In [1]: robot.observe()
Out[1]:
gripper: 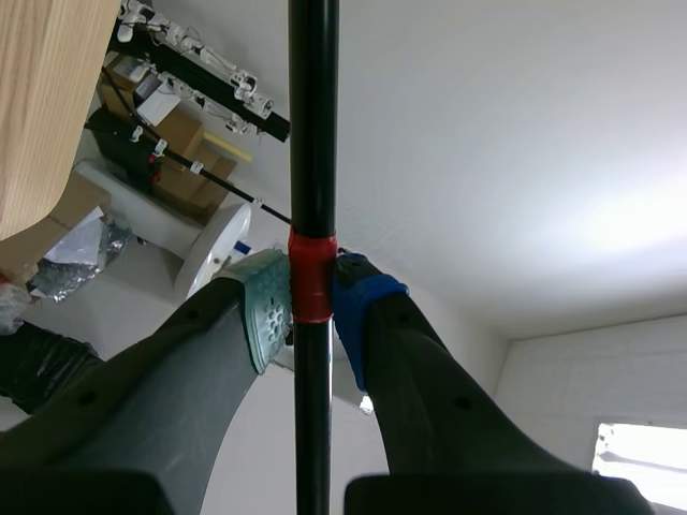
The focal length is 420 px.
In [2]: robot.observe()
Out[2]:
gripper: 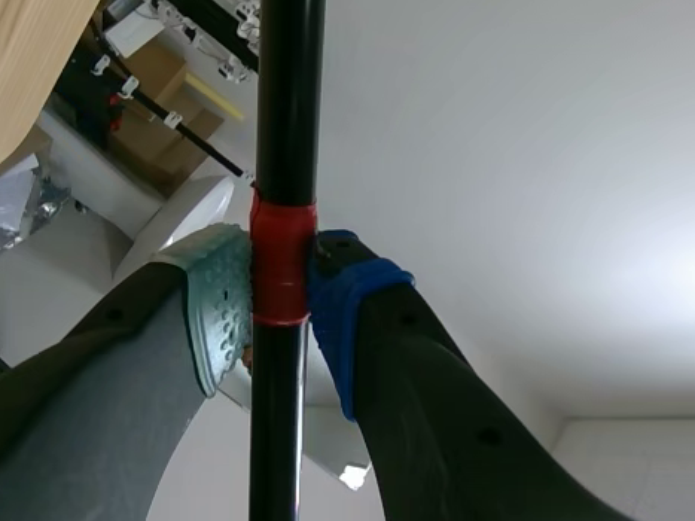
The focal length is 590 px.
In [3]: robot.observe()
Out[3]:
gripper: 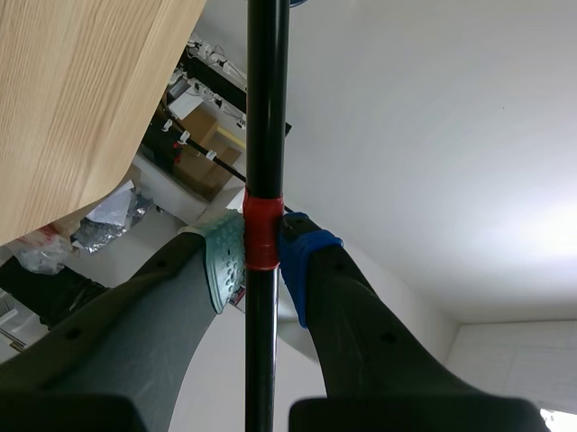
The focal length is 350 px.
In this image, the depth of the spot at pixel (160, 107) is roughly 1.70 metres.
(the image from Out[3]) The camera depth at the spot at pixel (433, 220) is 1.83 metres.
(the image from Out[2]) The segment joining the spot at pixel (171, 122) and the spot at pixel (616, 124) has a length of 1.13 metres.
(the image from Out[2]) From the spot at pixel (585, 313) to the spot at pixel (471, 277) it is 0.42 metres.
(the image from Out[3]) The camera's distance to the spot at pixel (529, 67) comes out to 1.03 metres.
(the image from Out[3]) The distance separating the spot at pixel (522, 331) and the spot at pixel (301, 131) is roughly 1.74 metres.
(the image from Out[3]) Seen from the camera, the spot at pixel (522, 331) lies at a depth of 2.05 metres.
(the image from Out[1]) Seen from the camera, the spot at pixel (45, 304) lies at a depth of 2.03 metres.
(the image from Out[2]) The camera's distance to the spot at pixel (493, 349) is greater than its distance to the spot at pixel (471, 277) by 0.35 metres.
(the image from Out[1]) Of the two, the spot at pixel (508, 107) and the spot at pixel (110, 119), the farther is the spot at pixel (110, 119).
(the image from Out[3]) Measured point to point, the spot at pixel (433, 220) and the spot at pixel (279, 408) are 1.56 metres apart.
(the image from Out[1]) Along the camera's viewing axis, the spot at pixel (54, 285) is 1.72 metres out.
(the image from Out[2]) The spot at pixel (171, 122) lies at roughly 1.57 metres from the camera.
